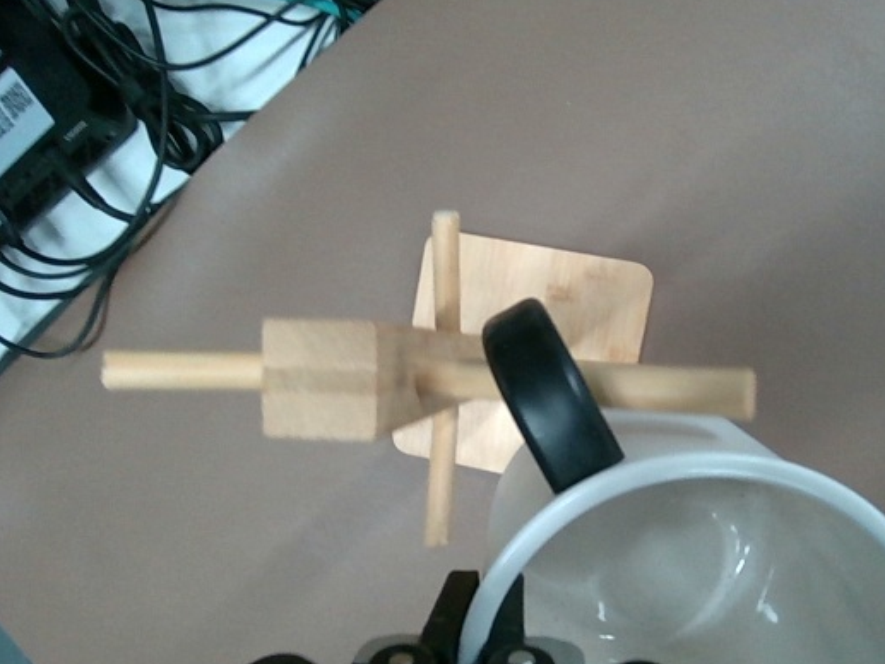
[request] Reading the image from its left edge, does the black handle come later than the cup?
[reply] no
[request] If you stood beside the camera facing the same way as the lens, which side is the cup on, right or left?
[reply] right
[request] Consider two claims. First: the black handle is farther from the lens than the cup. Second: the cup is farther from the lens than the black handle. Which one is wrong, the second claim or the first claim?
[reply] the first claim
[request] When rendering a z-buffer whose values increase with distance from the camera, which has the smaller value, the black handle or the cup?
[reply] the black handle
[request] A horizontal line sweeps down the photo from the top edge. Which of the cup or the black handle does it touch first?
[reply] the black handle
